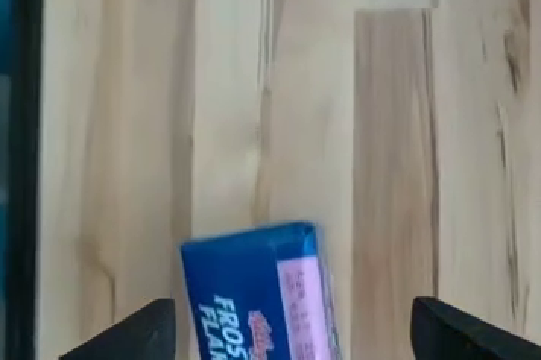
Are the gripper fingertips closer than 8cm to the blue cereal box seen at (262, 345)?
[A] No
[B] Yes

[B]

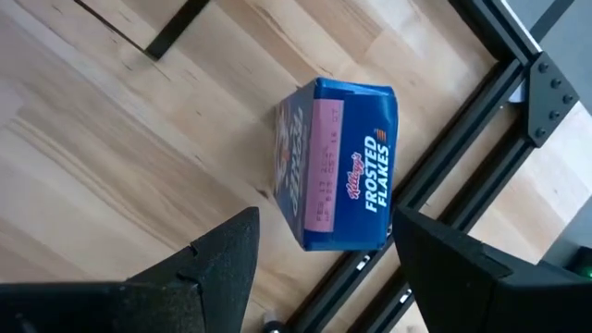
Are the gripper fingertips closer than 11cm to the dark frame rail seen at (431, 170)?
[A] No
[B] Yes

[A]

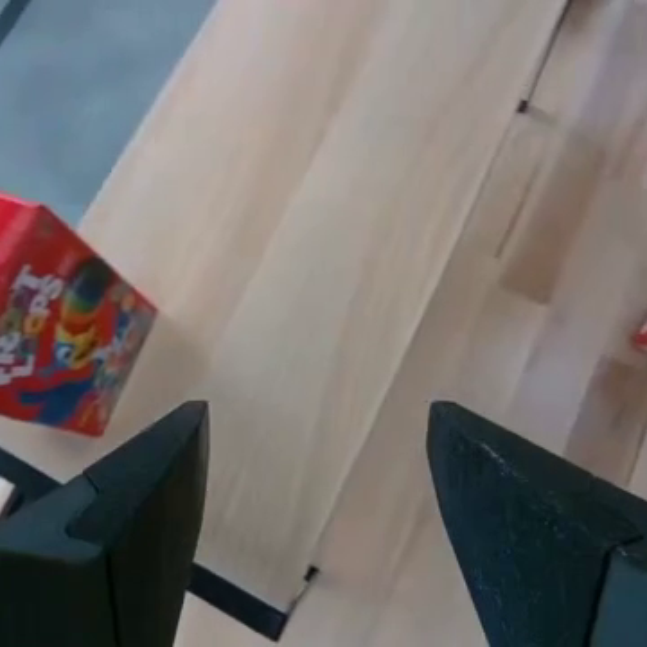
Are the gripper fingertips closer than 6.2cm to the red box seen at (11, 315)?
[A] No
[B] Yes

[A]

